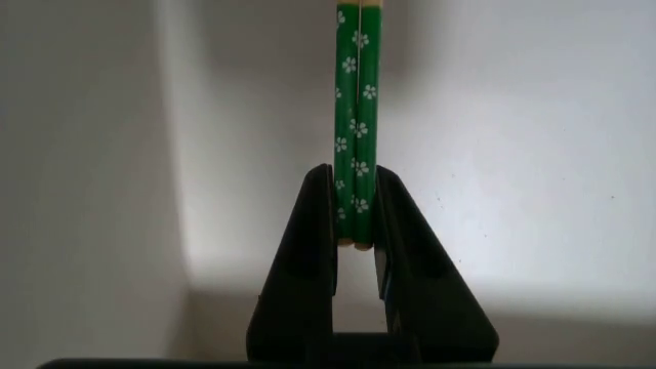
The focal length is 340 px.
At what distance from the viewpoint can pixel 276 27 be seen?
0.519 ft

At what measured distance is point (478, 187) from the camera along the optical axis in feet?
0.644

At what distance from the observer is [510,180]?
0.638 ft

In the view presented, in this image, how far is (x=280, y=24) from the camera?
0.158 m

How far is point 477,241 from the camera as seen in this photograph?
0.210m

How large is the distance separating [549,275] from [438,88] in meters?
0.145

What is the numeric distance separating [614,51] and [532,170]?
0.225ft

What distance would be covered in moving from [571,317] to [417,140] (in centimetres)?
16.7

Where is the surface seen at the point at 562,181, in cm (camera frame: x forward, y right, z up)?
(19.4, 13.7, 0.1)

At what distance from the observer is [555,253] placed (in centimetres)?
21.1

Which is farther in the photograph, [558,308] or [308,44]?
[558,308]

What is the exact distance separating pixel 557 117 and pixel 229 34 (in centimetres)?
17.5

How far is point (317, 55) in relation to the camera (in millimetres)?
163

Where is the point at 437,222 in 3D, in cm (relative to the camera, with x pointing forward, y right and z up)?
(20.4, 6.7, -2.4)

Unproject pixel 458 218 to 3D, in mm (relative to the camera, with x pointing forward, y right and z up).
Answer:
(204, 80, -21)

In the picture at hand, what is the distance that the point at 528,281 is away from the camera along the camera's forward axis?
21.8 cm

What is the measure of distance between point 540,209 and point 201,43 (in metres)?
0.211

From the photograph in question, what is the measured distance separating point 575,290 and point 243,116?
0.774 ft

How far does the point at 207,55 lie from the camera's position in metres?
0.162

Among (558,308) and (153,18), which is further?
(558,308)
